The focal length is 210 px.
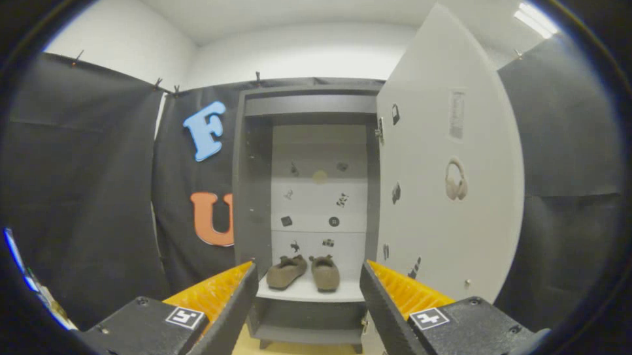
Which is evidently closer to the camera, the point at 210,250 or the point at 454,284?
the point at 454,284

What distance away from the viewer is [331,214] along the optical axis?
753 millimetres

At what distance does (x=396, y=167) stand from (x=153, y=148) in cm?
126.0

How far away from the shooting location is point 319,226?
2.462 ft

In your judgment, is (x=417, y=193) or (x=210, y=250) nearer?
(x=417, y=193)

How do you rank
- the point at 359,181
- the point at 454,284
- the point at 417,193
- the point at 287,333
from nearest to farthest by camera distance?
the point at 454,284 → the point at 417,193 → the point at 287,333 → the point at 359,181

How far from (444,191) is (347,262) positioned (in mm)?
624

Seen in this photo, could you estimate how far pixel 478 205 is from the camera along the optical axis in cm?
14.5

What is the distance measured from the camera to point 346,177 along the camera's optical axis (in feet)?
2.50

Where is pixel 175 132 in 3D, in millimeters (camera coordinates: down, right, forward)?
(-314, -834, 1025)

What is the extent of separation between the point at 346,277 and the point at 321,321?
21.3cm

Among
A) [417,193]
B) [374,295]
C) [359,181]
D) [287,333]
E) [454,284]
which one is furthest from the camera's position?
[359,181]

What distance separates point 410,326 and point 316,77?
1.22 m

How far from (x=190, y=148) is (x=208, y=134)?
13.8 cm

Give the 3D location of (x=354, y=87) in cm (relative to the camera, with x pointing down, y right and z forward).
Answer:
(-28.2, 10.7, 52.1)

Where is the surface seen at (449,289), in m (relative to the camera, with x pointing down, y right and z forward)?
(0.137, 0.146, 0.159)

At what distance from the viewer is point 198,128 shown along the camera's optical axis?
102.4 cm

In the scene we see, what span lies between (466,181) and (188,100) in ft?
4.65

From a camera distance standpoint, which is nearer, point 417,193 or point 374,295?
point 374,295

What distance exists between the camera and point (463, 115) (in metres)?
0.16

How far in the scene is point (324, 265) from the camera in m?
0.61

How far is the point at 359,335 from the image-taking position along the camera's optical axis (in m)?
0.47

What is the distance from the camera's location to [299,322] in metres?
0.56
